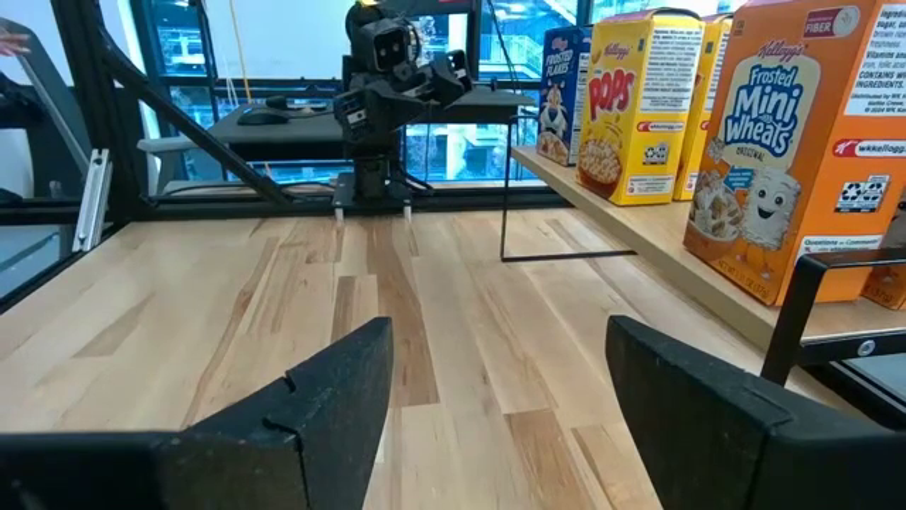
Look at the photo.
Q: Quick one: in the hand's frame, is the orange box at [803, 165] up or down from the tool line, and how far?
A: 2.6 centimetres up
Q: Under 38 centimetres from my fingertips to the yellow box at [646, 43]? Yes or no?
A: yes
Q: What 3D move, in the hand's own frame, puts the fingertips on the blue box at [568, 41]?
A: 8.9 centimetres right, then 9.2 centimetres up, then 37.5 centimetres forward
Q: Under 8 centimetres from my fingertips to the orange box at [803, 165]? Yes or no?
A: no
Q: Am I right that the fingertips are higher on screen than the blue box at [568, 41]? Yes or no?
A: no
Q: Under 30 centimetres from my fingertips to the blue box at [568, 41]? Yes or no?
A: no
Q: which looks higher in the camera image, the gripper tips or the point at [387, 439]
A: the gripper tips
